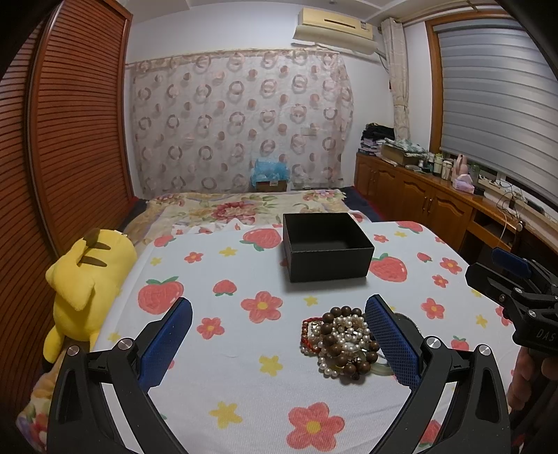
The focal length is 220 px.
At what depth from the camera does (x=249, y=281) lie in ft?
1.06

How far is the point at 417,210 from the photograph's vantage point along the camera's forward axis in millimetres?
1406

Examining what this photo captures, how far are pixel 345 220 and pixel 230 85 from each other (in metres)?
1.99

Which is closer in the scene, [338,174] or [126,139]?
[126,139]

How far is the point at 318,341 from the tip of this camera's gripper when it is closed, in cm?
13.0

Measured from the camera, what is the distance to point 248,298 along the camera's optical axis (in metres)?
0.29

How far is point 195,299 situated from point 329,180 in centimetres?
218.4

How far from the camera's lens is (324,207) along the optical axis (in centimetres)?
132.0

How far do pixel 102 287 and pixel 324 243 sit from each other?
56.7 centimetres

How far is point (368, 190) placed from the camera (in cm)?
211.8

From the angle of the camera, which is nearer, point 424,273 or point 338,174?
point 424,273

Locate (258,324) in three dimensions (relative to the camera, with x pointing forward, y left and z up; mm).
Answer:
(252, 26, -108)

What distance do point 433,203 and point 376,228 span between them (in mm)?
1179

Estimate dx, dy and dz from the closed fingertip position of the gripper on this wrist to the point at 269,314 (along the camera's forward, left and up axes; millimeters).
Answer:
(135, 12, -65)

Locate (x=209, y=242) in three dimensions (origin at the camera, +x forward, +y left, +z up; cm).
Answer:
(41.6, 14.0, -0.9)

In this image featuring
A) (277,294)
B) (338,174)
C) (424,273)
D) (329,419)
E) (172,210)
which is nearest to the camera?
(329,419)

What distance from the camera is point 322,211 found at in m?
1.28

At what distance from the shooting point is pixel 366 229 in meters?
0.47

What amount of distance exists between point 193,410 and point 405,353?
0.20 m

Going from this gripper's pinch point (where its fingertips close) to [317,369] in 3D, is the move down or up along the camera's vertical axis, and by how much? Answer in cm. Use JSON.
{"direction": "down", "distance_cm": 10.7}

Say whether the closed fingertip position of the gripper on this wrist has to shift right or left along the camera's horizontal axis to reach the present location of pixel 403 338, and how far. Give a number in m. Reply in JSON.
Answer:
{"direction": "right", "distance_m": 0.050}

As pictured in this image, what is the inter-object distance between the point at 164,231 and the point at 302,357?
0.95 metres

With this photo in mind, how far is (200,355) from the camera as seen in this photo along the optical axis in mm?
207

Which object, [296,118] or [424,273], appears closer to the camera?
[424,273]

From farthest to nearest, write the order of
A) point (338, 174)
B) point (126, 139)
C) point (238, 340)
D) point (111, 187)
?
point (338, 174)
point (126, 139)
point (111, 187)
point (238, 340)

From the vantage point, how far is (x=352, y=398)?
0.16m

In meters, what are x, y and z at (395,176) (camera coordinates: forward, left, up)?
(1.627, -1.021, 0.531)
